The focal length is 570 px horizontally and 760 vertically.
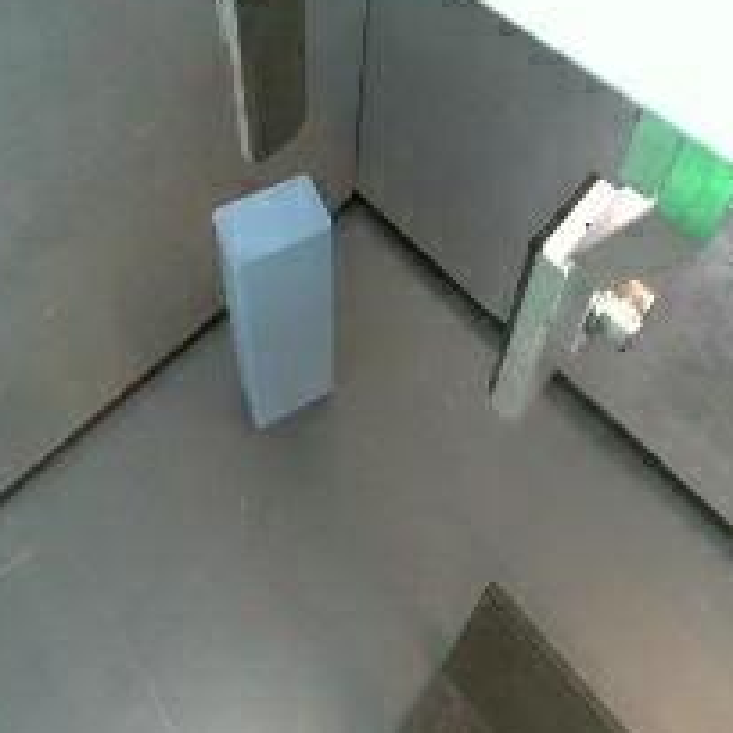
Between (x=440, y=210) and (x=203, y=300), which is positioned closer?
(x=203, y=300)

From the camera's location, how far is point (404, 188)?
1.278 ft

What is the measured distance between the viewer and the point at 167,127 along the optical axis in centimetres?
33.1

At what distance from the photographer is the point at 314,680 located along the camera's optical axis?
0.264 meters

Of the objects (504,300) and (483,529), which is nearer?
(483,529)

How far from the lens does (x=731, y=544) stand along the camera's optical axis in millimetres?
305

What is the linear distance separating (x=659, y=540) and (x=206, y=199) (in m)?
0.298

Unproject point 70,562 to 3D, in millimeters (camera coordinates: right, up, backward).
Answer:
(-153, -76, -284)

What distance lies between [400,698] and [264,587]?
78 mm

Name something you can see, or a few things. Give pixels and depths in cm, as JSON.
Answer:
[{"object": "block", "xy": [274, 307], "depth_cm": 27.2}]

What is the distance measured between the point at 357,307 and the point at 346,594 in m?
0.144

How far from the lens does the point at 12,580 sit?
0.278 m

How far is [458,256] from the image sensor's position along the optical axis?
14.57 inches

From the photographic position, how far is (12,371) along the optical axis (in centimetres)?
29.1

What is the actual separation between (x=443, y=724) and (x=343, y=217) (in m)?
0.261

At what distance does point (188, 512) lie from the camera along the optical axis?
0.300m

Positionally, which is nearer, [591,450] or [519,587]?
[519,587]

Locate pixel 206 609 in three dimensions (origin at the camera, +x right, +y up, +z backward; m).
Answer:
(-0.079, -0.090, -0.277)
